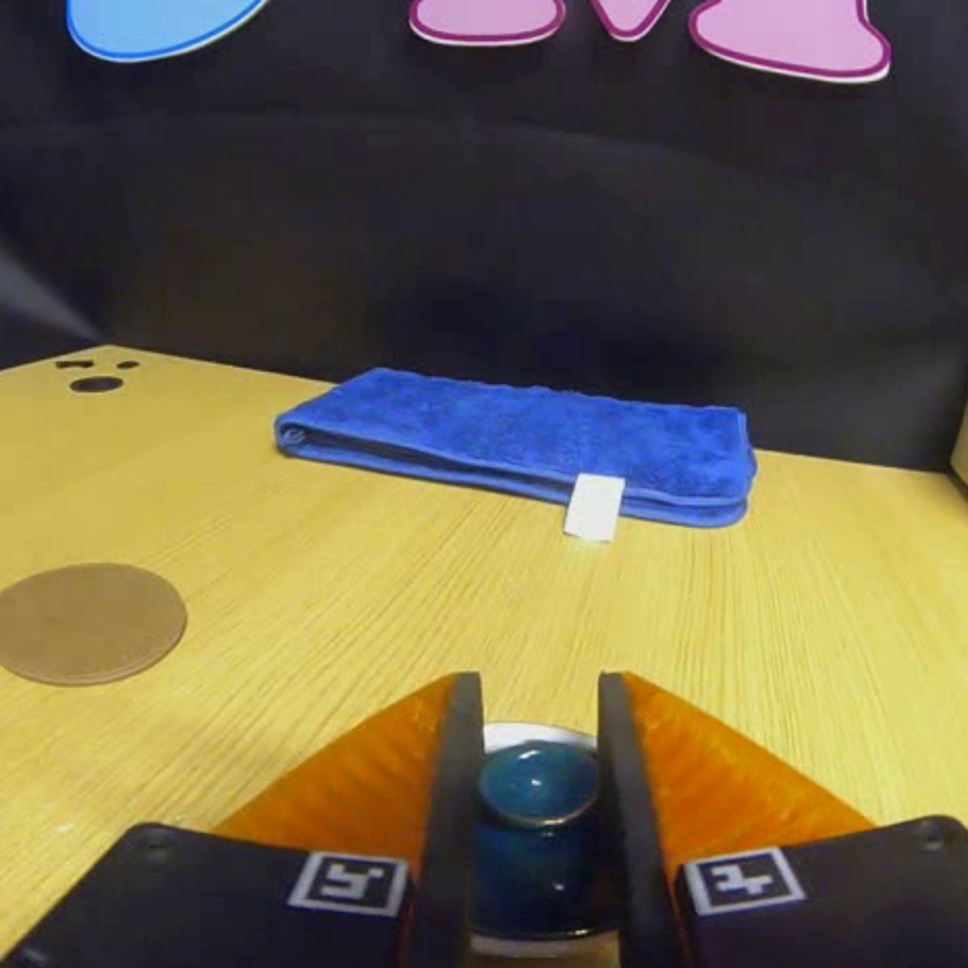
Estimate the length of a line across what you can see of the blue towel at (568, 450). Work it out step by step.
Real size ≈ 36.2 cm
Edge pixels: (279, 418), (752, 471)
Size in the image = √((752 - 279)² + (471 - 418)²) = 476 px
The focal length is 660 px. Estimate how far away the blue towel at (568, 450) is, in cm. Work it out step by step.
Depth = focal length × real size / size in the image = 660 × 36.2 / 476 = 50.2 cm
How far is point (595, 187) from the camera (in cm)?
51.2
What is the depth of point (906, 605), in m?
0.32
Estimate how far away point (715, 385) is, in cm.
58.0
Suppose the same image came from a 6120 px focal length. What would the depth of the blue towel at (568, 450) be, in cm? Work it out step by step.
Depth = focal length × real size / size in the image = 6120 × 36.2 / 476 = 465.4 cm
